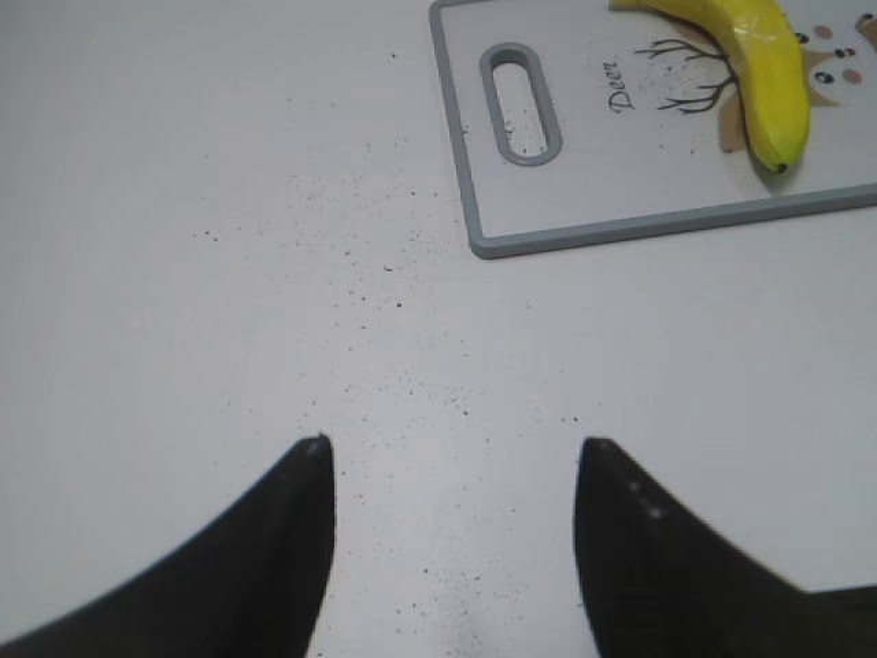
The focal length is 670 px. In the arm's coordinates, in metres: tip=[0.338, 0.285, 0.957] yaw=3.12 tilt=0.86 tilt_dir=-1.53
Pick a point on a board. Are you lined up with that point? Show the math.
Board: pixel (473, 206)
Where the gripper would land if it went straight down: (476, 600)
Error right in the image ≈ 0.000 m
Error up in the image ≈ 0.211 m
Image right, in the arm's axes = (cos(yaw), sin(yaw)) = (cos(3.12), sin(3.12)) = (-1.000, 0.022)
Image up, in the arm's axes = (-sin(yaw), cos(yaw)) = (-0.022, -1.000)
Move = error right × image right + error up × image up = 0.000 × (-1.000, 0.022) + 0.211 × (-0.022, -1.000) = (-0.005, -0.211) m
New position = tip + move = (0.338, 0.285) + (-0.005, -0.211) = (0.333, 0.074) m
Distance to move = √((-0.005)² + (-0.211)²) = 0.211 m
Lined up (within 0.02 m)? 0.211 ≥ 0.02, so no
